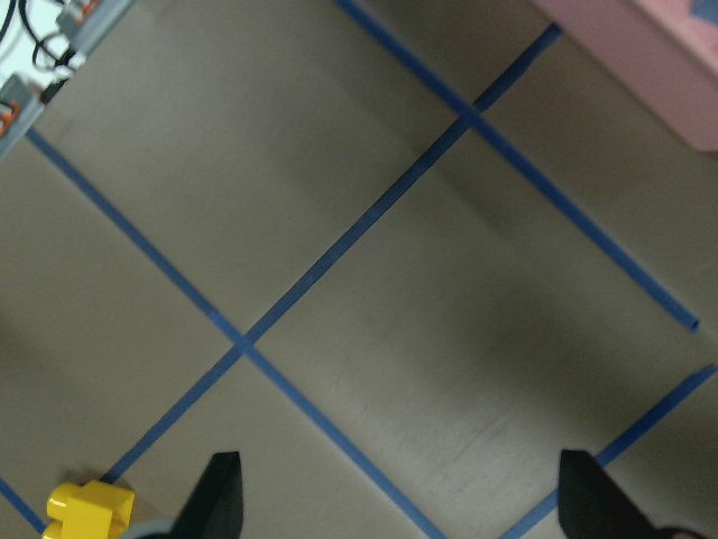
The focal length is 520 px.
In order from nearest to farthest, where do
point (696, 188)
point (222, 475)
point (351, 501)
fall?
point (222, 475), point (696, 188), point (351, 501)

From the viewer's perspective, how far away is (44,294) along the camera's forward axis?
41.3 centimetres

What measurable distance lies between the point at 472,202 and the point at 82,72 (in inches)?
12.32

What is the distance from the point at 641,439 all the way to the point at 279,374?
0.266 metres

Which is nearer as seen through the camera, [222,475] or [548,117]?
[222,475]

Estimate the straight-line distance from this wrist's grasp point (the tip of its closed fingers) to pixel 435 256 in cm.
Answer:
23.1

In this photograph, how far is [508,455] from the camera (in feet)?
1.249

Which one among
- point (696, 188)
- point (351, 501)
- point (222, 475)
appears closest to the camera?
point (222, 475)

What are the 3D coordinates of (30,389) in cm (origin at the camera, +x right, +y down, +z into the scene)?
(-26.7, 9.5, 41.8)

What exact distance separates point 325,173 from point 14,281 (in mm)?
266

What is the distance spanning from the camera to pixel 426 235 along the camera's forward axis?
37.7 cm

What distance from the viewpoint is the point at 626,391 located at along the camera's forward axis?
0.368 m

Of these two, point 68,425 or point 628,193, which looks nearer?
point 628,193

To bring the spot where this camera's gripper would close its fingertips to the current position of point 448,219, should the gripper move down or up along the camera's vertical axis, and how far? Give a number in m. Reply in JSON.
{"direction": "up", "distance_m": 0.095}

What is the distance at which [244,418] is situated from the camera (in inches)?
15.79

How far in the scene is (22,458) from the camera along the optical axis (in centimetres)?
42.3

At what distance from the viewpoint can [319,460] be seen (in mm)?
397

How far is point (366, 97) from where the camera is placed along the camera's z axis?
0.375 metres

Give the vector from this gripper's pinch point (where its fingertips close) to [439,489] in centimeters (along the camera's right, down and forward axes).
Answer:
(4.5, 10.5, 22.8)

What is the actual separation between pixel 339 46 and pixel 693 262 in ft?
0.954

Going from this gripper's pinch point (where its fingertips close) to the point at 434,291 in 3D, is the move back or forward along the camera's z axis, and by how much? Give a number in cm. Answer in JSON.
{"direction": "forward", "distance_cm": 21.9}

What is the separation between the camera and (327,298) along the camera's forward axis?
0.389 meters

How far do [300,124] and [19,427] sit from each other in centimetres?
33.3

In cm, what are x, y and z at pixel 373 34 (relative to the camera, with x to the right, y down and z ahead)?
(0.8, -17.0, 37.2)

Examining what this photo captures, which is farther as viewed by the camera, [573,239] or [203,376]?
[203,376]

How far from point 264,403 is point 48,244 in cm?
21.2

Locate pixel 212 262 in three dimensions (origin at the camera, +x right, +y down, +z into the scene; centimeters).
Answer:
(-11.4, -0.7, 39.7)
